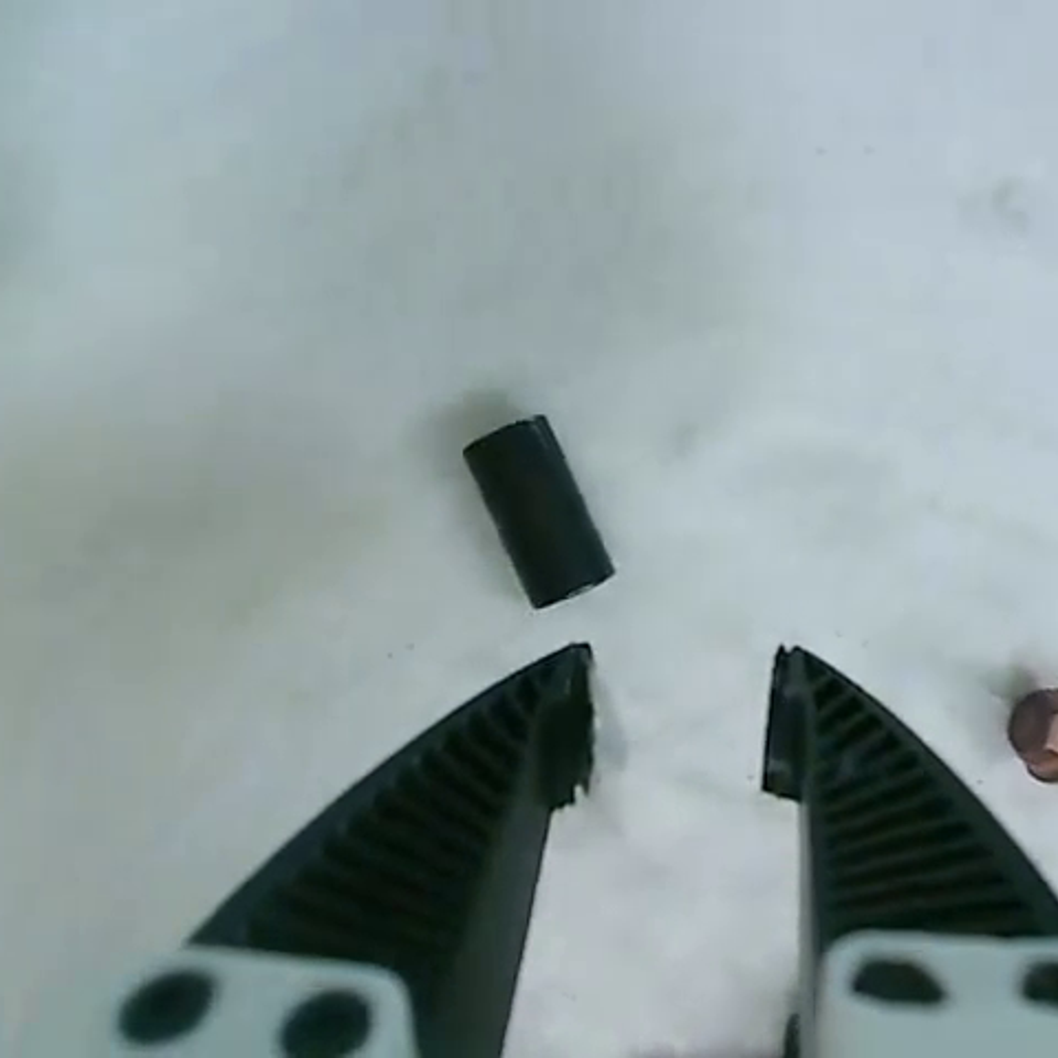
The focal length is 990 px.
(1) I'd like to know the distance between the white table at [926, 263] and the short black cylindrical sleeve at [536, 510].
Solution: Around 9.7 centimeters.
